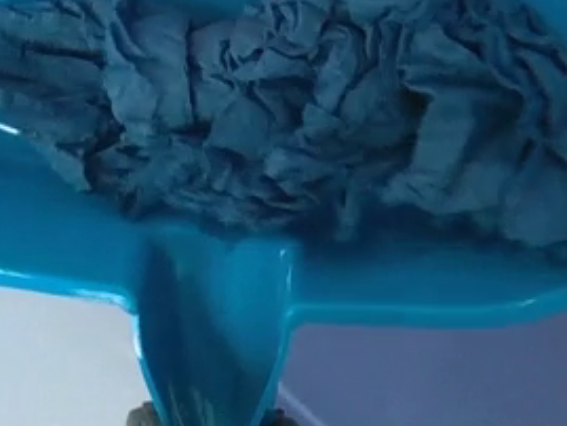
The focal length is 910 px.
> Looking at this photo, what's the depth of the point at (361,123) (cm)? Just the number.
12.4
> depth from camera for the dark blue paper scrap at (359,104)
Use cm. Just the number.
12.3
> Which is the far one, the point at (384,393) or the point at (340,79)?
point at (384,393)
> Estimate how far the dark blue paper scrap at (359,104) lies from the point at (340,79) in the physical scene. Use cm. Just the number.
0.4
